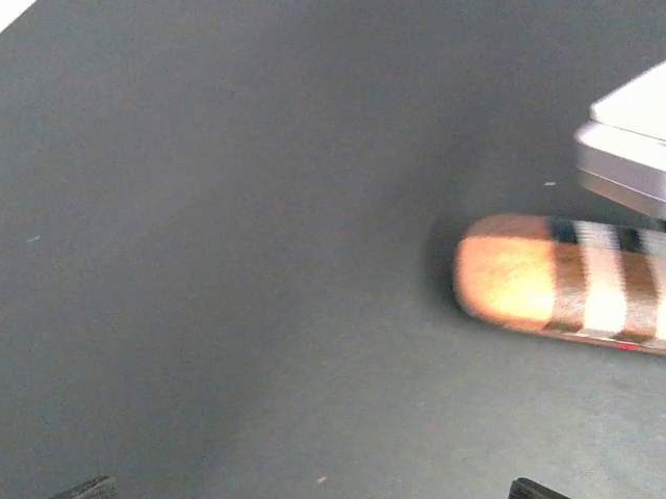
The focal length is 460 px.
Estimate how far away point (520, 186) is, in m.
0.289
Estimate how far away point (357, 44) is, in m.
0.342
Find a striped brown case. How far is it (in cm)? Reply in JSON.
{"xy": [626, 288], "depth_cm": 21.6}
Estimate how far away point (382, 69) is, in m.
0.331
